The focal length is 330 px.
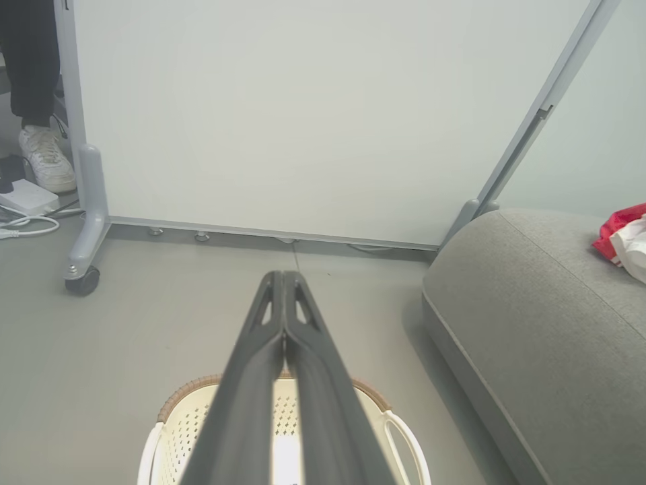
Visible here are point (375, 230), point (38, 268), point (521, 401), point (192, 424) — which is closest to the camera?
point (192, 424)

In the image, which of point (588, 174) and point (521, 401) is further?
point (588, 174)

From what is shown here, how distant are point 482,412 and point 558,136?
697 millimetres

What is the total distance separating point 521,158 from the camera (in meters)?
0.87

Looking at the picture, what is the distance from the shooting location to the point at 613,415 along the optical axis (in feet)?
1.31

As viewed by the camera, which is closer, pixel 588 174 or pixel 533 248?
pixel 533 248

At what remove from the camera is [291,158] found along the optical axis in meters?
0.71

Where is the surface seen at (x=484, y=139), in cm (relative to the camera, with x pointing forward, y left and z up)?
(81.4, -38.1, 24.4)

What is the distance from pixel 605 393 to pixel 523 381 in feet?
0.35

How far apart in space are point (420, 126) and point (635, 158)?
716 millimetres

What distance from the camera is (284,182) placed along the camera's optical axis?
0.74 metres

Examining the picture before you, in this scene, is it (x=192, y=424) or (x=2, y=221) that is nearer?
(x=192, y=424)

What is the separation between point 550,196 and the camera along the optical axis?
3.296 feet

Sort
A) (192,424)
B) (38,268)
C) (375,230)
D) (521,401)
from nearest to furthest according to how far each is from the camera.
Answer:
(192,424)
(521,401)
(38,268)
(375,230)

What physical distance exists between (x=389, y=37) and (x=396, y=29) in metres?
0.02

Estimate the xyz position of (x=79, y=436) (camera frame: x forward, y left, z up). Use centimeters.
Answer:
(41.1, 33.2, -26.7)

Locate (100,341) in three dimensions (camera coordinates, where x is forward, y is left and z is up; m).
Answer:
(0.526, 0.381, -0.171)

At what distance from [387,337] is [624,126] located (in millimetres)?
838

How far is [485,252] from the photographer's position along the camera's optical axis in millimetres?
594

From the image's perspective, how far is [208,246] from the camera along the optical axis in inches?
31.33

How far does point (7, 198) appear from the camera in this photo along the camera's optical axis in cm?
70.1

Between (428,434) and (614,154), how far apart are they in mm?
924

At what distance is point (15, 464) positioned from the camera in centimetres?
36.2
